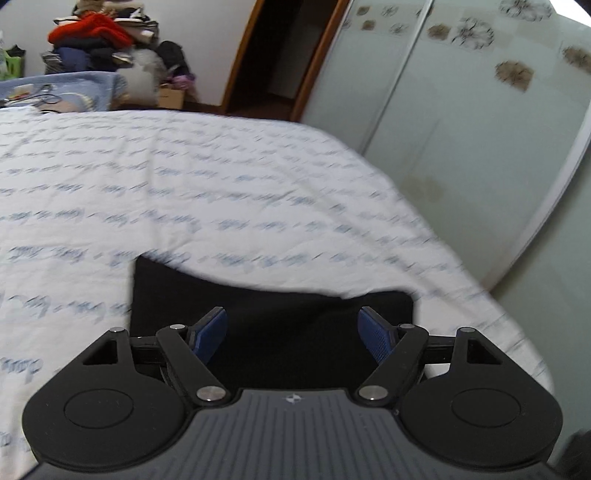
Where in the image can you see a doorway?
[288, 55]

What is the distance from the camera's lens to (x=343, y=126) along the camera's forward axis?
48.65 inches

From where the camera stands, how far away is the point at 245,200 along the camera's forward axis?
404mm

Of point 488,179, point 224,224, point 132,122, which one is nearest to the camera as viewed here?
point 224,224

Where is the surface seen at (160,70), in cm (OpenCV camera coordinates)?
(-106.8, -140.4, 168.9)

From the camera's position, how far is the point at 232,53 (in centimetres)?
210.3

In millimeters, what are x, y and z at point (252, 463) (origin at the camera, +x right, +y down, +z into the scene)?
(-8, 40, 39)

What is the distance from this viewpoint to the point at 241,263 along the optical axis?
1.006 ft

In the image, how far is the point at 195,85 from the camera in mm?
2169

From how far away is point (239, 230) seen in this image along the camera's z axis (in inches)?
13.78

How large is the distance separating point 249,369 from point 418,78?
1.030 metres

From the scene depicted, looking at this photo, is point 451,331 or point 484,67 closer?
point 451,331

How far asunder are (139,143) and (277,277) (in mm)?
385

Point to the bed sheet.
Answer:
(222, 192)

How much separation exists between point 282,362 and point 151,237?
0.199m

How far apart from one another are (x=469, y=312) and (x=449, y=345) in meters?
0.364

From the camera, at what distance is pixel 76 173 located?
1.041 ft

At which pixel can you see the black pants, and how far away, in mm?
[273,307], 243 mm

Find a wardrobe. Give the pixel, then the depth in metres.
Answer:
(462,103), 0.637 metres

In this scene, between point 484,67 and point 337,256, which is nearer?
point 337,256

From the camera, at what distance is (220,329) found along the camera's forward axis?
118 mm
